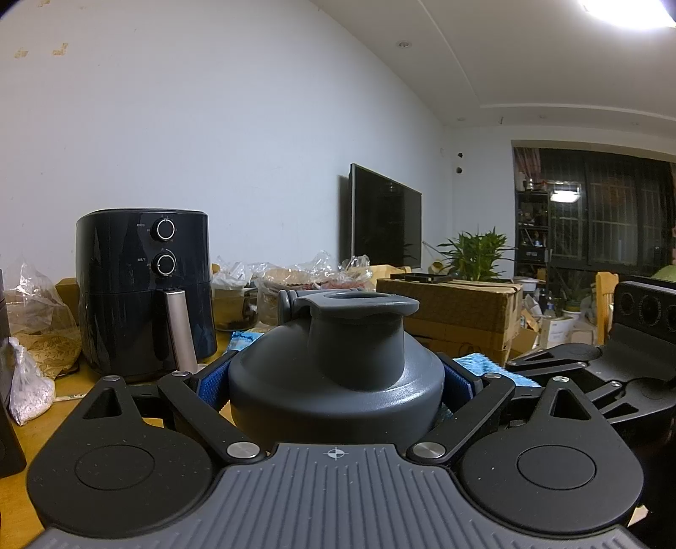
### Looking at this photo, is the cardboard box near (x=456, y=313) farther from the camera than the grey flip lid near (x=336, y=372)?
yes

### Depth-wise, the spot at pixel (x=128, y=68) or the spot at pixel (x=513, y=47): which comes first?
The spot at pixel (x=128, y=68) is closest.

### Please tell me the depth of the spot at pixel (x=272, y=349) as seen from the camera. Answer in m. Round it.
Its depth is about 0.11 m.

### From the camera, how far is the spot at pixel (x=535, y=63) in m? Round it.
Its depth is about 1.60 m.

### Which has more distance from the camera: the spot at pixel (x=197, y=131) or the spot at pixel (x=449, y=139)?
The spot at pixel (x=449, y=139) sits farther back.

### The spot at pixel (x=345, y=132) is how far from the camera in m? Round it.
It's about 1.59 m away.

